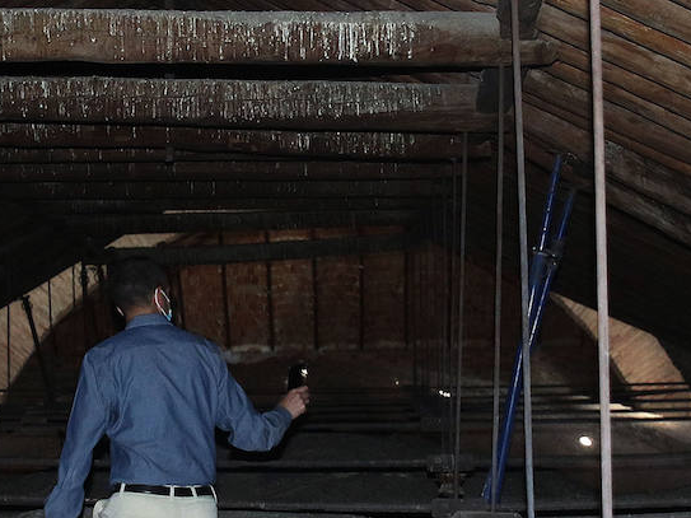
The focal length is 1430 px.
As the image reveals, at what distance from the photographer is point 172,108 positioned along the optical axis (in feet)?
22.0

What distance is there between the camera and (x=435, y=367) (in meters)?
15.9

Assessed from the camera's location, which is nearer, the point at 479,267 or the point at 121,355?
the point at 121,355

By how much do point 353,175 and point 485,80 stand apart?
3.09m

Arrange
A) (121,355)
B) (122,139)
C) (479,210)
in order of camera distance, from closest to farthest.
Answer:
(121,355) < (122,139) < (479,210)

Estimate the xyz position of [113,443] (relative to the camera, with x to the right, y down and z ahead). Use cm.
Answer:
(-73, 59, 451)

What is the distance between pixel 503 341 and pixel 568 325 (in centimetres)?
72

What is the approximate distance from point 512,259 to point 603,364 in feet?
33.6

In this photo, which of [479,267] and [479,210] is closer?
[479,210]

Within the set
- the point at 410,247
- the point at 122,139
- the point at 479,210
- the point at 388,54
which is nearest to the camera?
the point at 388,54

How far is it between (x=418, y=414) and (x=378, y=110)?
4.44m

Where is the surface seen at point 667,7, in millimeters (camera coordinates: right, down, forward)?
(978, -776, 4556)

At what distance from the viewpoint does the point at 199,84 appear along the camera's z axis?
671 centimetres

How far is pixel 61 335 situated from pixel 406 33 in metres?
11.6

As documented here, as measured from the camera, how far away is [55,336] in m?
16.5

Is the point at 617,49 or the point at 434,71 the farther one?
the point at 434,71

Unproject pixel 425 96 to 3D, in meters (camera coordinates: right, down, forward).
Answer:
(0.37, -0.76, 6.78)

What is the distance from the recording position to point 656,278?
10019 millimetres

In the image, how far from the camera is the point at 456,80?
23.7ft

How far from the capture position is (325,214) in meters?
11.8

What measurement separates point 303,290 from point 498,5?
37.1 ft

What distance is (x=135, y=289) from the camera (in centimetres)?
457

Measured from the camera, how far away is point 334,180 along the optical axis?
9.74 meters
